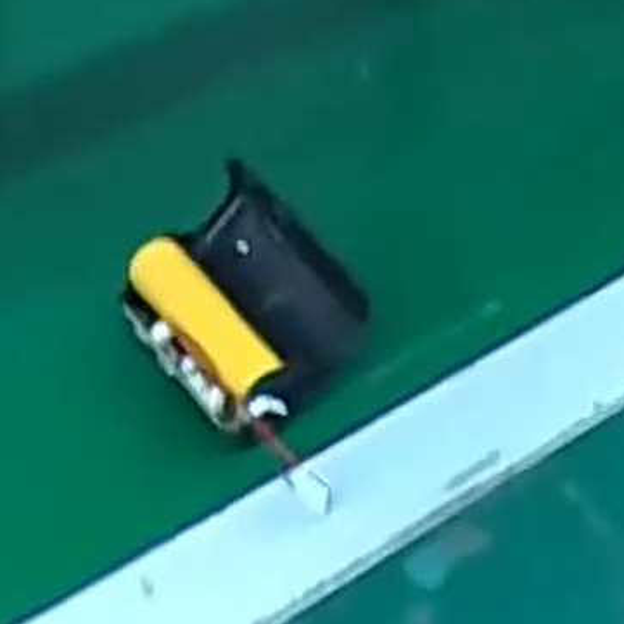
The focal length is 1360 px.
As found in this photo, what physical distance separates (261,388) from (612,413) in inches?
4.62

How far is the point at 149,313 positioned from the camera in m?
0.463

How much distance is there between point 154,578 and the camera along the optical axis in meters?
0.416

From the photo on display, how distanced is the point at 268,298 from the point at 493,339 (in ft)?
0.269

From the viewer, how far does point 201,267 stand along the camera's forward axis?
0.465 m

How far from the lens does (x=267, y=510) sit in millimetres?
426

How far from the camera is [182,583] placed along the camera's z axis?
41.4cm

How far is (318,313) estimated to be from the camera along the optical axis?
0.446 meters

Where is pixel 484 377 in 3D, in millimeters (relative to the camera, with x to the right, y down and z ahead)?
(59, 22, 461)

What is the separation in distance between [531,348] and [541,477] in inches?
2.06

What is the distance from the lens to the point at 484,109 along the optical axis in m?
0.770

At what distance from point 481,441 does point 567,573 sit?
53 millimetres

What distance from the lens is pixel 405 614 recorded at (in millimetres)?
406

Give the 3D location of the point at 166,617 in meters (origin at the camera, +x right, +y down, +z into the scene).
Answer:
(-0.043, 0.091, 0.407)

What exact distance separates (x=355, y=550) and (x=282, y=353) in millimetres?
68

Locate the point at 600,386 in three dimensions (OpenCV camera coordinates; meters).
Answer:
(0.098, 0.025, 0.456)

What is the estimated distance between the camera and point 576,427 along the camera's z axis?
17.49 inches
